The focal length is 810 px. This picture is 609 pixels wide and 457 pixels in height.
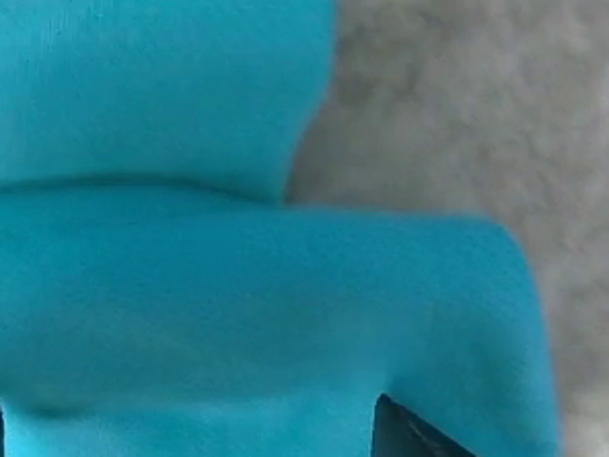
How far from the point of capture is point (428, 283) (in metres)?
0.140

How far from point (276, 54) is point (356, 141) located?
0.023 metres

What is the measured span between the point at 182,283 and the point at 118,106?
0.100 feet

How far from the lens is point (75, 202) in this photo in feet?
0.430

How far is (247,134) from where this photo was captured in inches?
5.08

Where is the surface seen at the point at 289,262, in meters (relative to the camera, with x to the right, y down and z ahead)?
(-0.003, 0.006, 0.135)

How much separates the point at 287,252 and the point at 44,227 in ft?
0.132

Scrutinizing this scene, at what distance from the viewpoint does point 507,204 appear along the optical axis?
144 mm

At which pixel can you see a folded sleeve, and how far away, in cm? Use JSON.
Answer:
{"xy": [155, 77], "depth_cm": 12.2}

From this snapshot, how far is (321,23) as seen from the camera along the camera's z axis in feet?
0.403

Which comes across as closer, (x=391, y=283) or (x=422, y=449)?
(x=422, y=449)

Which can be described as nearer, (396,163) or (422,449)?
(422,449)

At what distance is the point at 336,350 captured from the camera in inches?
5.70

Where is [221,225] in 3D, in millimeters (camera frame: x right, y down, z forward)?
(-14, 0, 133)

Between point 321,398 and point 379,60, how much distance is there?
0.062 meters

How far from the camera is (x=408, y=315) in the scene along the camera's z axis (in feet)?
0.466

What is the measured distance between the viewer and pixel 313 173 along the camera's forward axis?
0.458 feet

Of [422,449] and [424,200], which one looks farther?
[424,200]
